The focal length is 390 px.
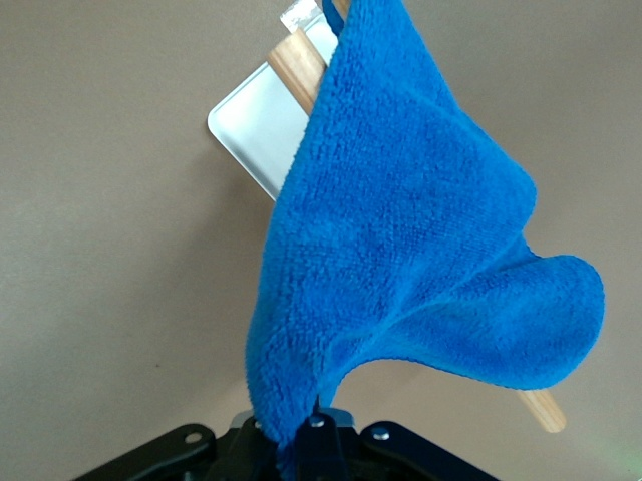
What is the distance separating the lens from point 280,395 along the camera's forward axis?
11.1cm

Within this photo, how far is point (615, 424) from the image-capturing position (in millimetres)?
441

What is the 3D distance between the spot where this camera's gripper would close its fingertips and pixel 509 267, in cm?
10.6

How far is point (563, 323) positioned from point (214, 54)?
0.781ft

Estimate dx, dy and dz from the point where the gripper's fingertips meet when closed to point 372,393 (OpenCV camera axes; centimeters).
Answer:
(5.2, 6.5, 16.8)

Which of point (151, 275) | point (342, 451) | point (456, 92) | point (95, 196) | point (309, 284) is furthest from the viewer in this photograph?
point (456, 92)

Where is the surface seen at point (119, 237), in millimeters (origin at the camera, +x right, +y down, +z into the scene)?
(-129, -4, 244)

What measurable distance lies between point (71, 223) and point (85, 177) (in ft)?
0.098

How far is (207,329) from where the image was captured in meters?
0.276

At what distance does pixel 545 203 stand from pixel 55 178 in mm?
362

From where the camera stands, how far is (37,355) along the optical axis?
0.817 feet

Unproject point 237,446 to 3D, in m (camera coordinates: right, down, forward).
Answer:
(-0.023, 0.054, 0.104)

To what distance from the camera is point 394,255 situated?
13.2 cm

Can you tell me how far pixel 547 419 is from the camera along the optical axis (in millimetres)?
209

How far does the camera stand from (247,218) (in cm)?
26.4

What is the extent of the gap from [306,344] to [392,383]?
24.6 cm

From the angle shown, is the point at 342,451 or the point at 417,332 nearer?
the point at 342,451

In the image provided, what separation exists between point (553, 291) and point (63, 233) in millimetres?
270

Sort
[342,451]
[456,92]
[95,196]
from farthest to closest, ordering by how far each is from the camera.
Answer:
[456,92], [95,196], [342,451]

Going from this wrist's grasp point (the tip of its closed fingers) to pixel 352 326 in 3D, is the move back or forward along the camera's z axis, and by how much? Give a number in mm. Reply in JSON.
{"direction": "back", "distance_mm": 40}

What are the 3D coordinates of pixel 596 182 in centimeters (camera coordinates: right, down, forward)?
(24.0, -5.5, 34.0)

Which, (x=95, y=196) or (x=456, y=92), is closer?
(x=95, y=196)

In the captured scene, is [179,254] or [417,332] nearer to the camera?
[417,332]

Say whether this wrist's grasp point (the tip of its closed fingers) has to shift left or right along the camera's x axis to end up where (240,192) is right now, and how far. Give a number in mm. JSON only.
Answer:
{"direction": "left", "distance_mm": 45}

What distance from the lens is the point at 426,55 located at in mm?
144

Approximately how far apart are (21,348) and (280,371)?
0.226 metres

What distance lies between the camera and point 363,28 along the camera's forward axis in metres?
0.124
